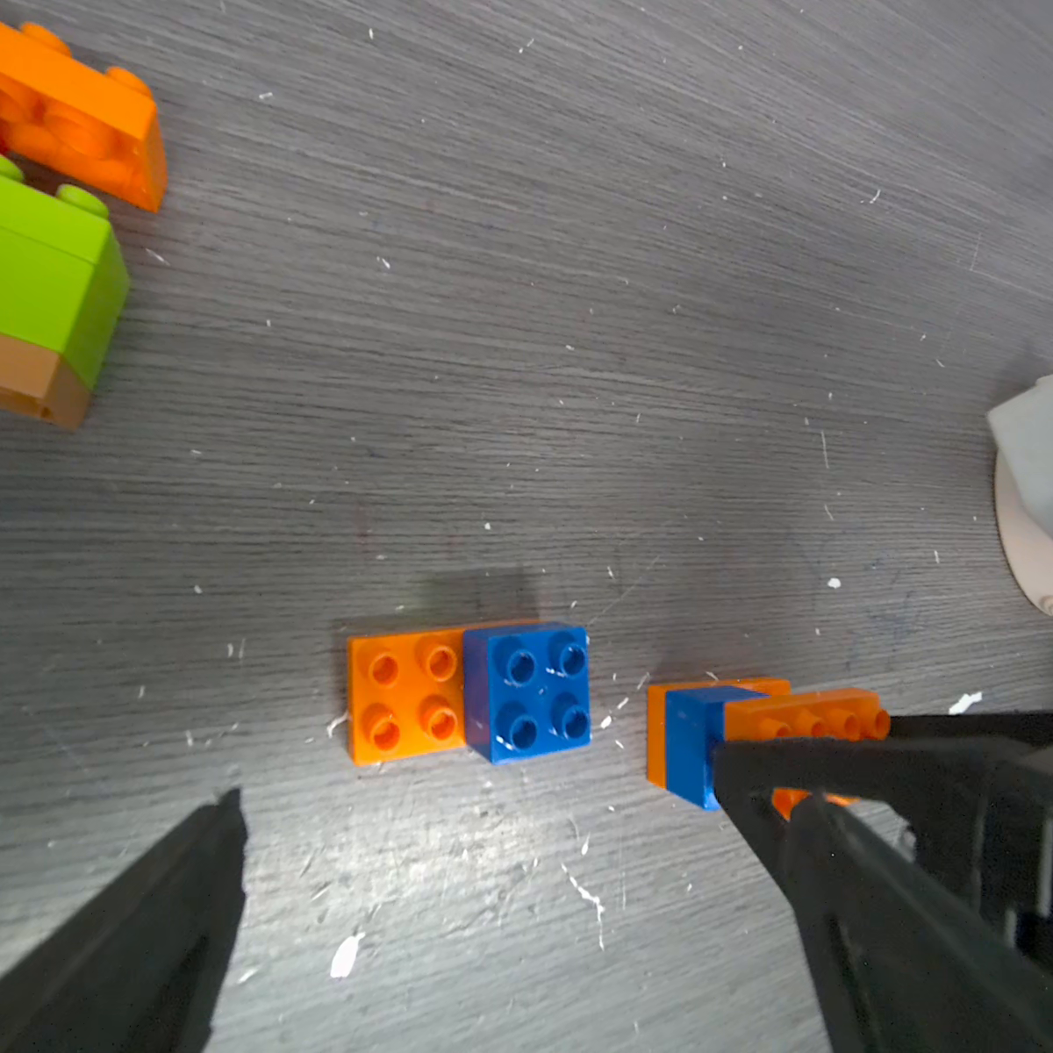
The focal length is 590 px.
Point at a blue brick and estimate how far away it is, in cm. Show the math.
Pixel: (523, 663)
Edge pixels: (464, 695), (588, 691)
Span in pixels = √((588 - 464)² + (695 - 691)²) = 124 px
True span ≈ 3.5 cm
Depth = focal length · true span / span in pixels = 590 · 3.5 / 124 = 16.7 cm
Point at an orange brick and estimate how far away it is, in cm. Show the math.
Pixel: (406, 670)
Edge pixels: (349, 697), (463, 695)
Span in pixels = √((463 - 349)² + (697 - 695)²) = 114 px
True span ≈ 3.2 cm
Depth = focal length · true span / span in pixels = 590 · 3.2 / 114 = 16.6 cm
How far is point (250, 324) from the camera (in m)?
0.165
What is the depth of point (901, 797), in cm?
11.7
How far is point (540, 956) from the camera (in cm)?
18.7
